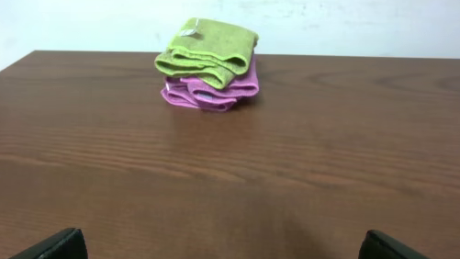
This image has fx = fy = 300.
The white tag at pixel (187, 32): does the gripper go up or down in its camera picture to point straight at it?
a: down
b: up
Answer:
b
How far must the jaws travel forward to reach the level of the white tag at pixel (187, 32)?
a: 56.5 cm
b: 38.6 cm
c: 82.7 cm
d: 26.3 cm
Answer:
b
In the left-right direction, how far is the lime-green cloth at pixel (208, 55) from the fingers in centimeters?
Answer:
1.5 cm left
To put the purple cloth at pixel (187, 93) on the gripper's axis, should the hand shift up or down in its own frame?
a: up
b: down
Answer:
b
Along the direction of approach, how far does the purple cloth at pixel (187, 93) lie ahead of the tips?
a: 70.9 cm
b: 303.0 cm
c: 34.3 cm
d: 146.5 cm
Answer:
c
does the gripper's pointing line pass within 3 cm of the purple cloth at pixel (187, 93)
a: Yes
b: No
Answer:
b
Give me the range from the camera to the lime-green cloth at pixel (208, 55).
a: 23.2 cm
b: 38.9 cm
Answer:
b
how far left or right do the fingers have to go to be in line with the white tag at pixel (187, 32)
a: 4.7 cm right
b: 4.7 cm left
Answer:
b
